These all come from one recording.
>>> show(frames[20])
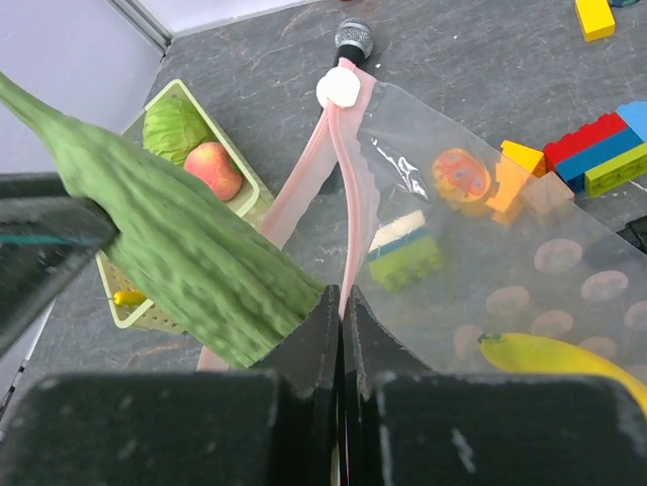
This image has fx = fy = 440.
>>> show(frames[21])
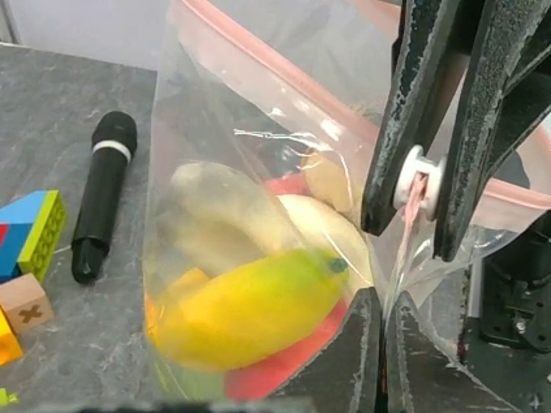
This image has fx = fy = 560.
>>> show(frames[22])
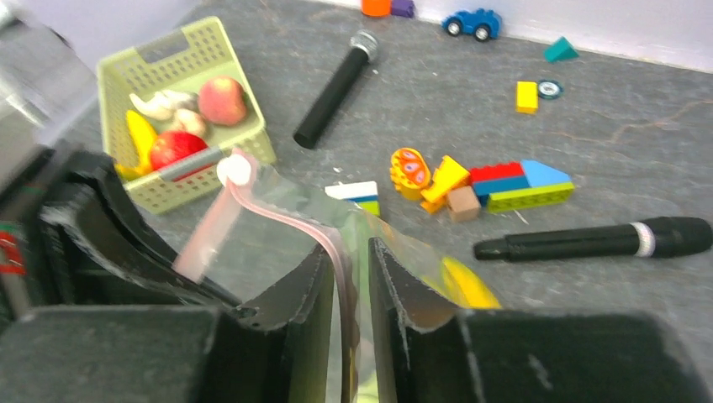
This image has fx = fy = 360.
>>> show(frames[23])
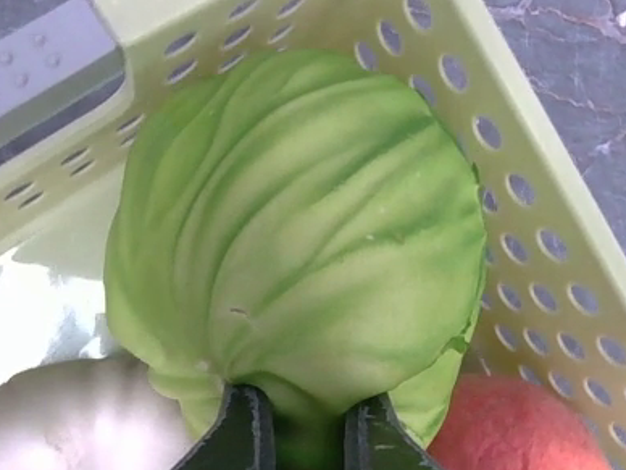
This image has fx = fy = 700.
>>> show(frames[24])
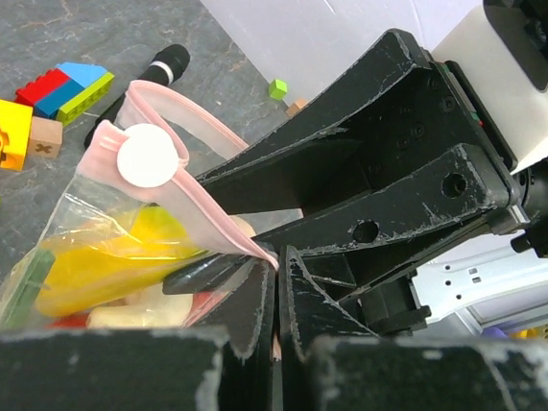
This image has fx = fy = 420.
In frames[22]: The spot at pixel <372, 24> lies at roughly 67.0 centimetres from the camera.
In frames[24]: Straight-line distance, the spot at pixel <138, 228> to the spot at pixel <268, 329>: 7.4 centimetres.
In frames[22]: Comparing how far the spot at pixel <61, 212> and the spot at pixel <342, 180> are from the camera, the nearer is the spot at pixel <61, 212>.
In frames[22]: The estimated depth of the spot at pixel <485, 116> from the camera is 52.7 centimetres.
